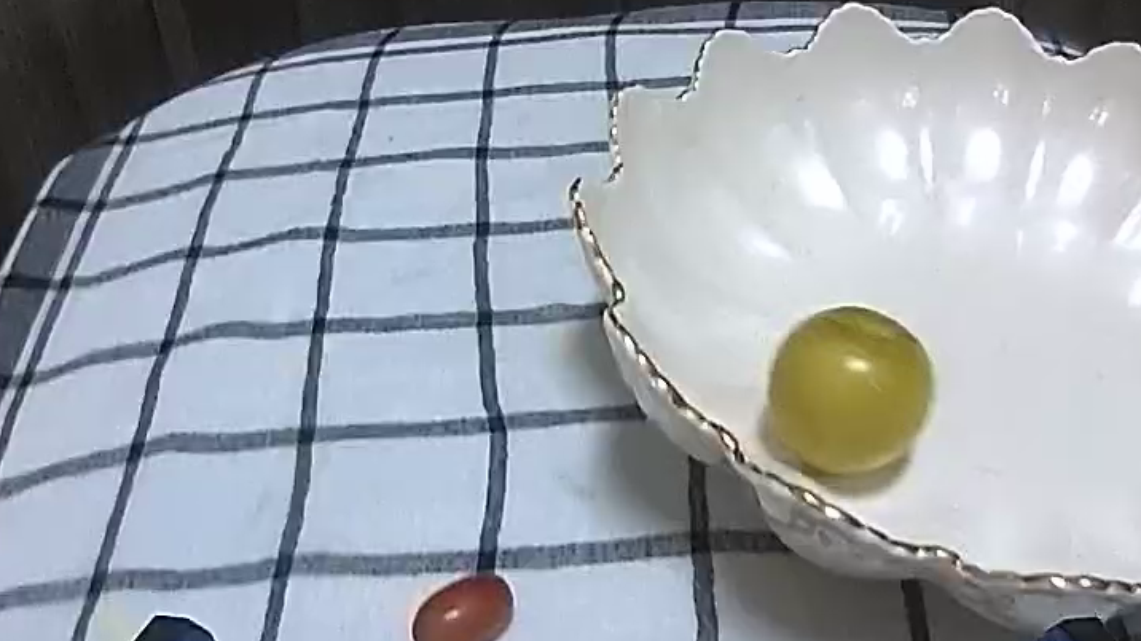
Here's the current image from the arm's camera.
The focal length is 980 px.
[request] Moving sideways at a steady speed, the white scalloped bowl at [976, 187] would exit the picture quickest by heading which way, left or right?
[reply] right
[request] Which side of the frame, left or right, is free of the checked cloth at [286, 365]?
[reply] right
